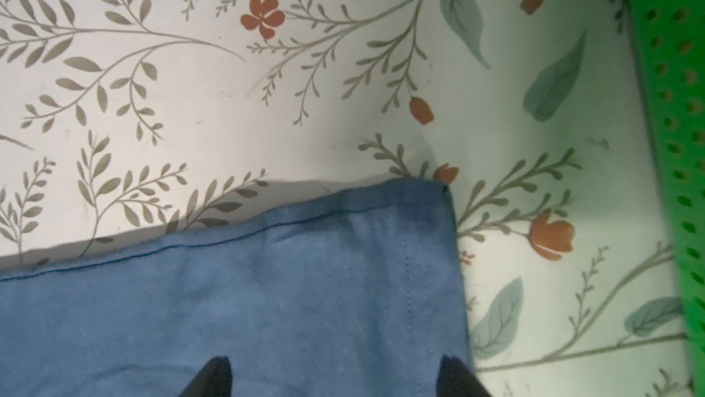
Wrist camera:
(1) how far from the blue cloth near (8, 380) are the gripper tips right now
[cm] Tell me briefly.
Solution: The Euclidean distance from the gripper fingertips to the blue cloth near (8, 380) is 15.0 cm.
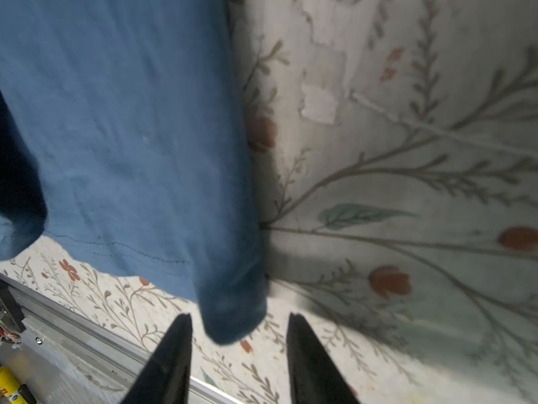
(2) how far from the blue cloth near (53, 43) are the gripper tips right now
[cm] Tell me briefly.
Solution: The Euclidean distance from the gripper fingertips to the blue cloth near (53, 43) is 10.6 cm.
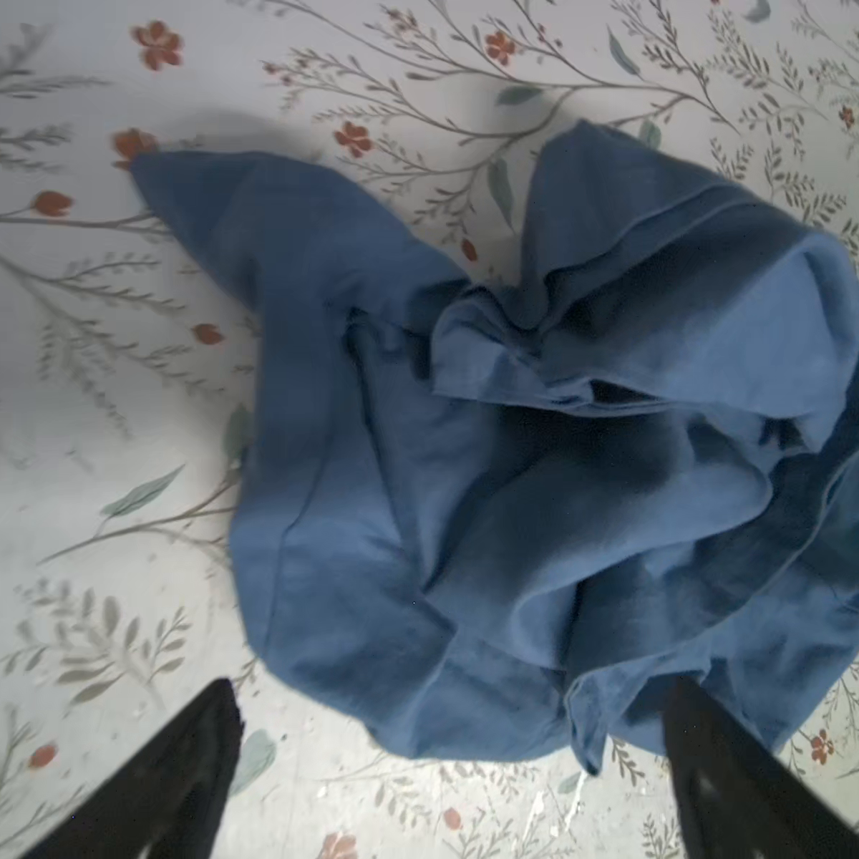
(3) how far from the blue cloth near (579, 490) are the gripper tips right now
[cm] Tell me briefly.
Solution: The Euclidean distance from the gripper fingertips to the blue cloth near (579, 490) is 8.5 cm.
